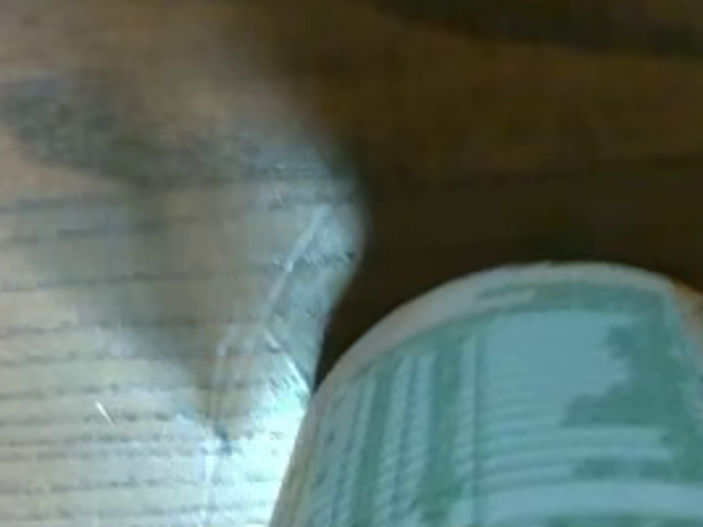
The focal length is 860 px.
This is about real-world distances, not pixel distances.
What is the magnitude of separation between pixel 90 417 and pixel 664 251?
7.7 cm

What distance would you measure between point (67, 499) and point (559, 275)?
77 mm

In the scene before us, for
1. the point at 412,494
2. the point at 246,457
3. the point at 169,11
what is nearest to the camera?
the point at 412,494

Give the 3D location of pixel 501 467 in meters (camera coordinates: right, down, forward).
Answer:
(0.013, 0.017, 0.071)

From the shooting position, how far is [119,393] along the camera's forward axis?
0.381 feet

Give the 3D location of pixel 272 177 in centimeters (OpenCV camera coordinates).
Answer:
(-0.8, -0.9, 10.0)

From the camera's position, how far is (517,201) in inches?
3.81

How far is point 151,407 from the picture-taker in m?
0.116

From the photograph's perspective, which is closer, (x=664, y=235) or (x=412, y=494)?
(x=412, y=494)

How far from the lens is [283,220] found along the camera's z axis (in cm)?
10.2

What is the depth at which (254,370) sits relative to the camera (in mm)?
112

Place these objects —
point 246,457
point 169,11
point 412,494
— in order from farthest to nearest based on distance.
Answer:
1. point 246,457
2. point 169,11
3. point 412,494

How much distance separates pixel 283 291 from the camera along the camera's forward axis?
0.348 ft

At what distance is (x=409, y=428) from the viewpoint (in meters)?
0.081

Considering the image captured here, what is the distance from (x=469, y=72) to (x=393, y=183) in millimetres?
15

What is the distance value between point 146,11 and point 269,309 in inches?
1.41

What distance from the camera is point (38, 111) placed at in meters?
0.101

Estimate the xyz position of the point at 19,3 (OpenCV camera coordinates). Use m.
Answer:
(-0.033, -0.026, 0.096)

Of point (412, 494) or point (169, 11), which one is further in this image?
point (169, 11)

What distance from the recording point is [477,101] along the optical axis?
9.3 centimetres
